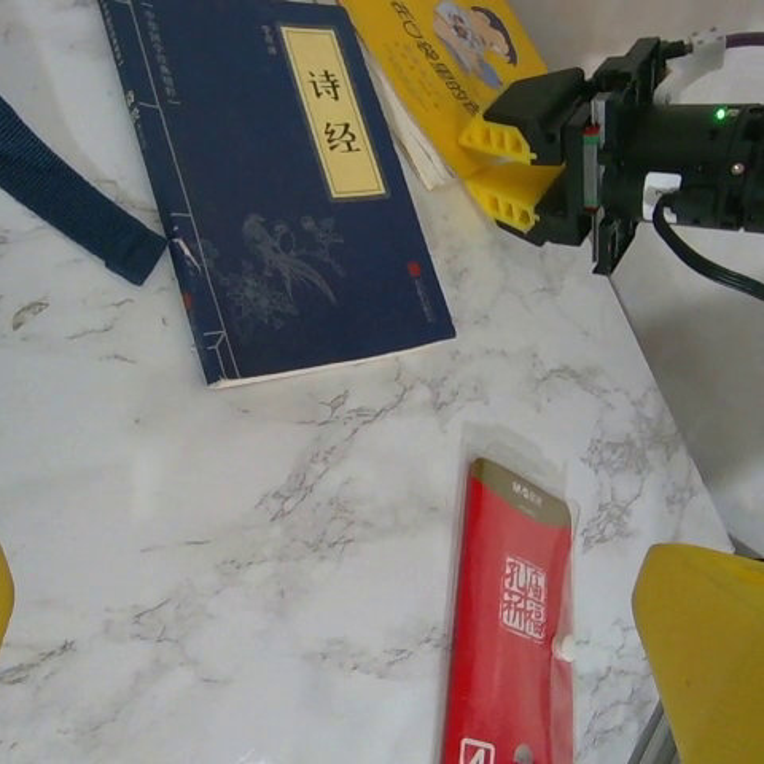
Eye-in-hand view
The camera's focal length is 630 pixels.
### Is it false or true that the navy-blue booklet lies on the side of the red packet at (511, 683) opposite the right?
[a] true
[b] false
a

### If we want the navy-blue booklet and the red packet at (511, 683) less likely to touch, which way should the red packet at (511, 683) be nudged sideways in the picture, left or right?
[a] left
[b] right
b

